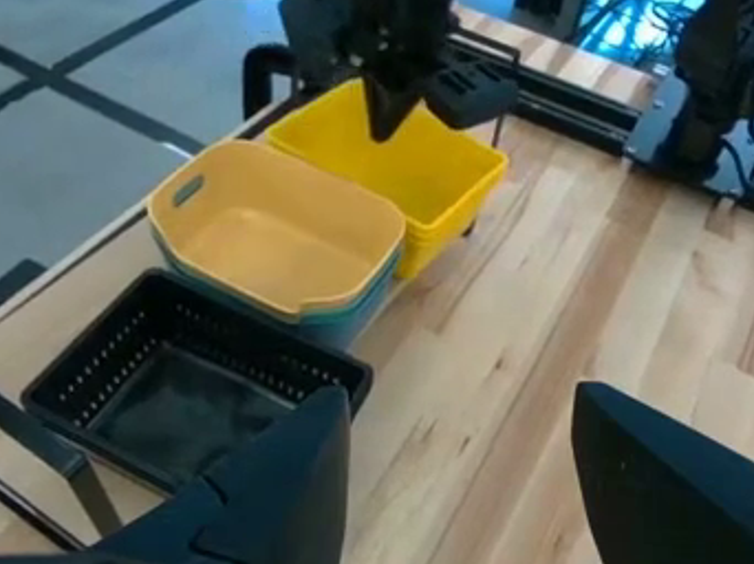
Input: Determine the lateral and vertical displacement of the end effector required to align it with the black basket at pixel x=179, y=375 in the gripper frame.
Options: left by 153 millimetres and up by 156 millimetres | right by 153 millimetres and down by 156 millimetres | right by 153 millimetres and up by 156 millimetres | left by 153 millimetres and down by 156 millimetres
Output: left by 153 millimetres and down by 156 millimetres
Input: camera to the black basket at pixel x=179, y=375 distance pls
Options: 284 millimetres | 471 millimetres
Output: 471 millimetres
